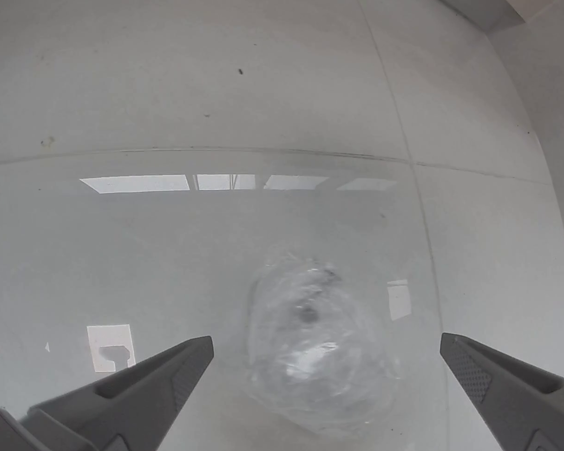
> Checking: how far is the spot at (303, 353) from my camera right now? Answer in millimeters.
around 130 millimeters
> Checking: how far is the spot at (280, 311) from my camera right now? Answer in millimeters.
around 132 millimeters
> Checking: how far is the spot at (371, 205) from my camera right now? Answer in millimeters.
around 164 millimeters
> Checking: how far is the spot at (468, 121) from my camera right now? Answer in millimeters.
around 240 millimeters
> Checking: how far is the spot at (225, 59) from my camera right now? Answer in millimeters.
around 156 millimeters
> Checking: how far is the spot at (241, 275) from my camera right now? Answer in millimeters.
around 131 millimeters
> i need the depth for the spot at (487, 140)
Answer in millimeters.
around 246 millimeters
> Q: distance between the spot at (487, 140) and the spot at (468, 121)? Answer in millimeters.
around 45 millimeters
